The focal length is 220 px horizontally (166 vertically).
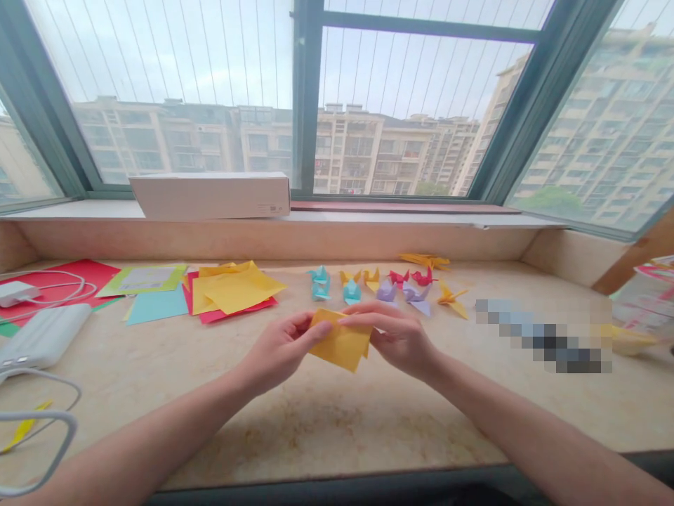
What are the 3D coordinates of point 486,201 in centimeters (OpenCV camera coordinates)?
(59.9, -27.9, 97.0)

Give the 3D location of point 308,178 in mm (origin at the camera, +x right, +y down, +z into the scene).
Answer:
(-104, -348, 771)

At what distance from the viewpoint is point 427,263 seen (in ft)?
2.296

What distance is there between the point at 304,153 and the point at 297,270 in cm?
51.7

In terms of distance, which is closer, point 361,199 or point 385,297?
point 385,297

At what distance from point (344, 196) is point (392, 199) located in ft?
0.629

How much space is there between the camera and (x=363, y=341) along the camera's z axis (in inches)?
10.51

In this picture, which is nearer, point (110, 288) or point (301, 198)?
point (110, 288)

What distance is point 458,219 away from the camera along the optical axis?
730 mm

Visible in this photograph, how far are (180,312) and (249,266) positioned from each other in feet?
0.663

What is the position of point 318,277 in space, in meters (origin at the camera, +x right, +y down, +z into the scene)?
(-0.047, 0.080, 0.545)

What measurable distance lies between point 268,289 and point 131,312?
261mm

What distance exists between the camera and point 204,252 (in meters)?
0.606

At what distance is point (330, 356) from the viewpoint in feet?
0.869

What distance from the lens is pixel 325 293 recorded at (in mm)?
476

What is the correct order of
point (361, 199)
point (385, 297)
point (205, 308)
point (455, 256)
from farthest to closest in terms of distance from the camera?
point (361, 199), point (455, 256), point (385, 297), point (205, 308)

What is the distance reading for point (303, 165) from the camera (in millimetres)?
745

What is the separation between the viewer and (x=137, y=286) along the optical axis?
0.457 meters

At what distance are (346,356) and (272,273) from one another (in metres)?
0.380

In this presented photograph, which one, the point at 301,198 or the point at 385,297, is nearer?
the point at 385,297

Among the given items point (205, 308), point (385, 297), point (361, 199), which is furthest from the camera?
point (361, 199)

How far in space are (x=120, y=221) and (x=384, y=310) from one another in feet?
2.225

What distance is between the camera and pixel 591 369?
0.404 metres
